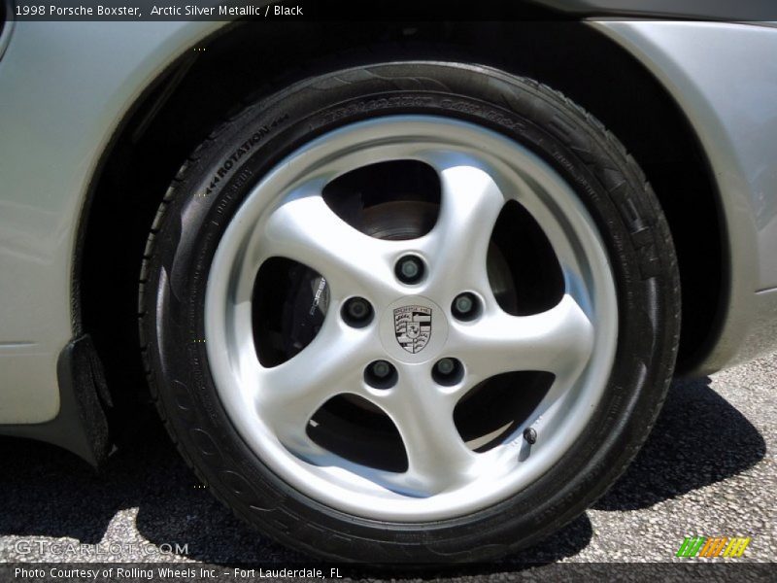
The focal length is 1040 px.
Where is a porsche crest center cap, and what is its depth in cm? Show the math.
Position in the image: (414, 329)
Opposite edges: (382, 341), (445, 317)
Size in pixels = √((445 − 382)² + (341 − 317)²) = 67 px
Real size ≈ 7.7 cm
Distance = focal length × real size / size in pixels = 1040 × 7.7 / 67 = 119.5 cm
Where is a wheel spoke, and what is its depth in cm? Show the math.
Position in the image: (526, 342)
Opposite edges: (451, 351), (592, 334)
Size in pixels = √((592 − 451)² + (351 − 334)²) = 142 px
Real size ≈ 16.6 cm
Distance = focal length × real size / size in pixels = 1040 × 16.6 / 142 = 121.6 cm
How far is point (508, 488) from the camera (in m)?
1.218
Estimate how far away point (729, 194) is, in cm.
118.3
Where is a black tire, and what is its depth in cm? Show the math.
Position in the image: (326, 113)
Opposite edges: (144, 319), (676, 288)
Size in pixels = √((676 − 144)² + (319 − 288)²) = 533 px
Real size ≈ 60.5 cm
Distance = focal length × real size / size in pixels = 1040 × 60.5 / 533 = 118.0 cm
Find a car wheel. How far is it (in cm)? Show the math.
Position in the image: (408, 311)
Opposite edges: (144, 330), (676, 295)
Size in pixels = √((676 − 144)² + (330 − 295)²) = 533 px
Real size ≈ 61.5 cm
Distance = focal length × real size / size in pixels = 1040 × 61.5 / 533 = 120.0 cm
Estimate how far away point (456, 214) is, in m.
1.187
